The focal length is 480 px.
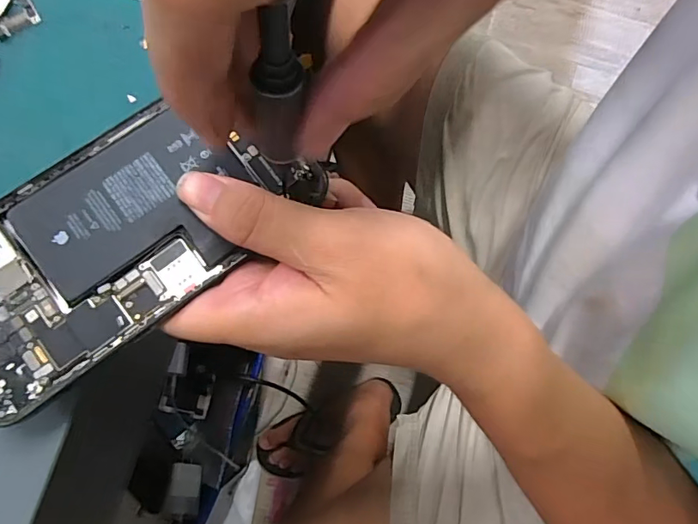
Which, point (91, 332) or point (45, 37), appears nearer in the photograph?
point (91, 332)

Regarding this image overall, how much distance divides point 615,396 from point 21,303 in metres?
0.29

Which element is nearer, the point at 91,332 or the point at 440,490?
the point at 91,332

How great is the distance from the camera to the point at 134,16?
21.4 centimetres

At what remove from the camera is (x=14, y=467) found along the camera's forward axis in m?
0.19

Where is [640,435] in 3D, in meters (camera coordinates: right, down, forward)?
(0.152, 0.090, 0.263)

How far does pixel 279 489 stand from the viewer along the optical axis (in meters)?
0.85

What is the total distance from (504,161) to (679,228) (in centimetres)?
25.3

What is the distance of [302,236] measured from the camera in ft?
0.57

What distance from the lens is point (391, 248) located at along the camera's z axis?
0.570 feet

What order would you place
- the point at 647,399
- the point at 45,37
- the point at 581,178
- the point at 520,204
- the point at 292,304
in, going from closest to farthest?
1. the point at 292,304
2. the point at 45,37
3. the point at 647,399
4. the point at 581,178
5. the point at 520,204

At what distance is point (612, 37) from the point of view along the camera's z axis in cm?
108.7

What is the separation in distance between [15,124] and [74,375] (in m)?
0.11

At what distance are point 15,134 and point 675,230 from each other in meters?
0.31

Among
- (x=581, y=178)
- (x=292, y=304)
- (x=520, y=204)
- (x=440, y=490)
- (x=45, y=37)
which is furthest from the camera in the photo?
(x=520, y=204)

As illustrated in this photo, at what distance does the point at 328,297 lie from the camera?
0.17 meters

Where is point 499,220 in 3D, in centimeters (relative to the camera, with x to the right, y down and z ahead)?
(15.1, -4.2, 50.0)

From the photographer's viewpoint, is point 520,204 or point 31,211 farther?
point 520,204

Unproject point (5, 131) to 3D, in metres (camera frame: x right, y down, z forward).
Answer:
(-0.146, -0.056, 0.197)

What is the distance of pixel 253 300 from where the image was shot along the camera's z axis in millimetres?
178

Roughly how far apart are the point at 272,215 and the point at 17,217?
104 millimetres

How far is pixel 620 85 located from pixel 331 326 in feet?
0.79

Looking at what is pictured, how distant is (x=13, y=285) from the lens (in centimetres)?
18.1
